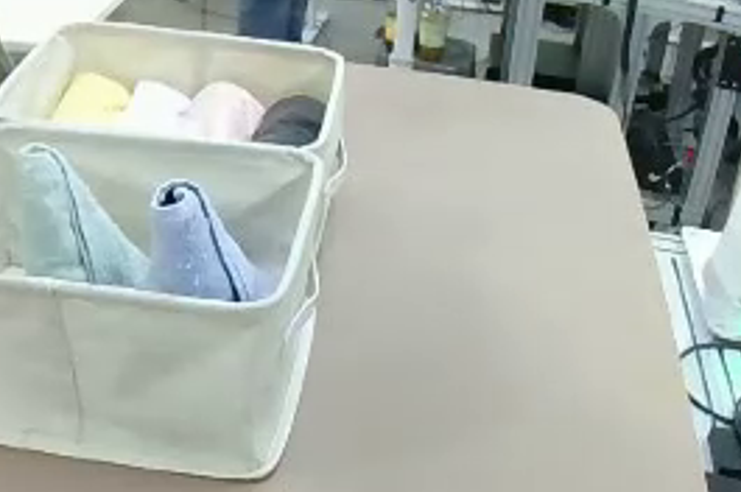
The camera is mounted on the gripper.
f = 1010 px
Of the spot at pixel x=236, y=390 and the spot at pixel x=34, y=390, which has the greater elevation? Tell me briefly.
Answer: The one that's higher is the spot at pixel x=236, y=390.
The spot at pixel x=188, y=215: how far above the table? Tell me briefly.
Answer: Measured up from the table, the spot at pixel x=188, y=215 is at 7.2 inches.
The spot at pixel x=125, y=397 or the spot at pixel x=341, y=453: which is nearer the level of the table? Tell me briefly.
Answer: The one that's lower is the spot at pixel x=341, y=453.
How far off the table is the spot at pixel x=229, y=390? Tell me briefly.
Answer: Measured up from the table, the spot at pixel x=229, y=390 is at 3.1 inches.
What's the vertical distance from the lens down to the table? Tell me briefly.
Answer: The lens's height over the table is 18.7 inches.
